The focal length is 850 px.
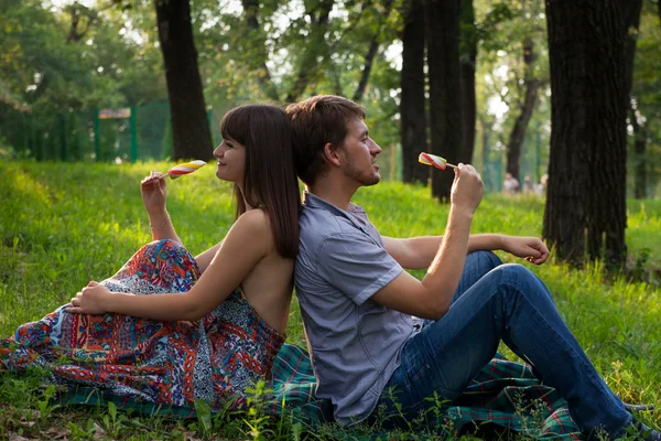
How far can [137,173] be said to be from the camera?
40.7ft

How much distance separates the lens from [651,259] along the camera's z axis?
29.3 feet

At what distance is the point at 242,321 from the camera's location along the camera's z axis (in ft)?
11.1

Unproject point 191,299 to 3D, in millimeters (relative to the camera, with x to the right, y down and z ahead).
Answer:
(-523, 296, 3203)

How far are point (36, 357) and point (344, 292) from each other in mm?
1273

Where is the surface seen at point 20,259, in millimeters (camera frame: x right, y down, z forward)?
(-2155, 272, 5926)

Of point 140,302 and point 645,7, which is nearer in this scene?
point 140,302

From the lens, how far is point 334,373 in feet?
10.8

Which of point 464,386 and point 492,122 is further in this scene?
point 492,122

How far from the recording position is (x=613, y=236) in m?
7.56

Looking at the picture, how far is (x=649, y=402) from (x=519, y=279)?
130 cm

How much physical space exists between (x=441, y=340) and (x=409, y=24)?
14229 mm

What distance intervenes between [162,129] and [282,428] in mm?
25356

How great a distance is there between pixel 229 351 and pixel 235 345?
0.03 metres

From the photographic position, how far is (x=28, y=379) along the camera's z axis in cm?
338

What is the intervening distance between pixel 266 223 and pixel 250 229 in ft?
0.21

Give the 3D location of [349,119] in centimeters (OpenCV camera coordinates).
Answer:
(7, -39, 330)

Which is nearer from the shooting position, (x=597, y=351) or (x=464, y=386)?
(x=464, y=386)

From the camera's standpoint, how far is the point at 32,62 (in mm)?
37875

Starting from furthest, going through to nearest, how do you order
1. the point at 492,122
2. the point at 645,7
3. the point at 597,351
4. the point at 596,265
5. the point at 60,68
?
the point at 492,122 > the point at 60,68 > the point at 645,7 > the point at 596,265 > the point at 597,351

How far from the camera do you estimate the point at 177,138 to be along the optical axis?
1377 centimetres

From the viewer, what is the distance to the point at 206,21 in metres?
28.0

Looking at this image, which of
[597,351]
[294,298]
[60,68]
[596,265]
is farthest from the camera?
[60,68]
